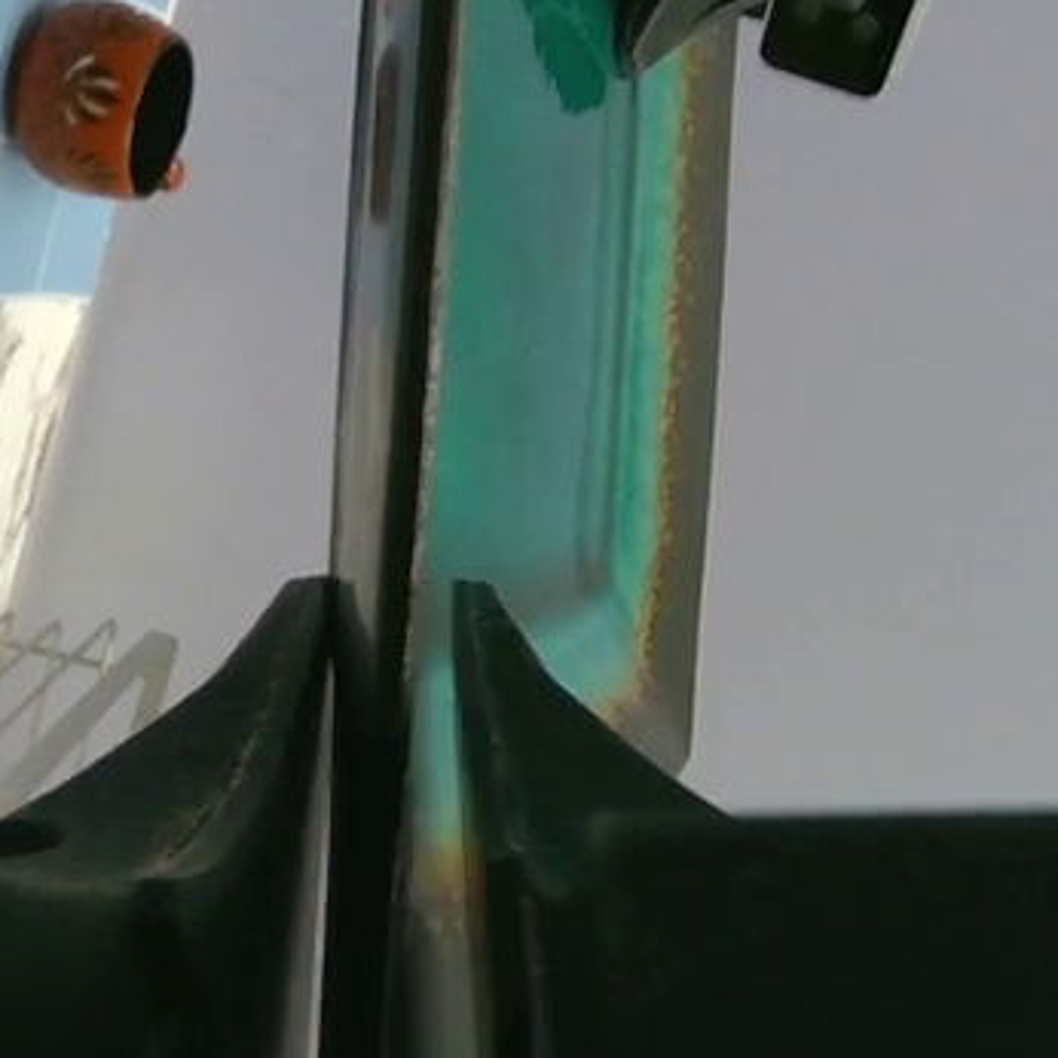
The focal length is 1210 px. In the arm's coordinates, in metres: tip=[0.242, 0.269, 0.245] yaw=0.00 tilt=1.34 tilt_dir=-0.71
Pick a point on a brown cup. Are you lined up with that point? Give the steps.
Brown cup: pixel (102, 77)
Going straight down, the gripper lands: left of the picture
Offset right in the picture: about 0.125 m
Offset up in the picture: about -0.331 m
Picture right, in the arm's axes = (cos(yaw), sin(yaw)) = (cos(0.00), sin(0.00)) = (1.000, 0.000)
Picture up, in the arm's axes = (-sin(yaw), cos(yaw)) = (0.000, 1.000)
Move = offset right * picture right + offset up * picture up = 0.125 * (1.000, 0.000) + (-0.331) * (0.000, 1.000) = (0.125, -0.331) m
Target = tip + move = (0.242, 0.269) + (0.125, -0.331) = (0.367, -0.062) m
Length of the move = sqrt(0.125^2 + (-0.331)^2) = 0.354 m
Lined up (within 0.02 m)? 0.354 >= 0.02, so no
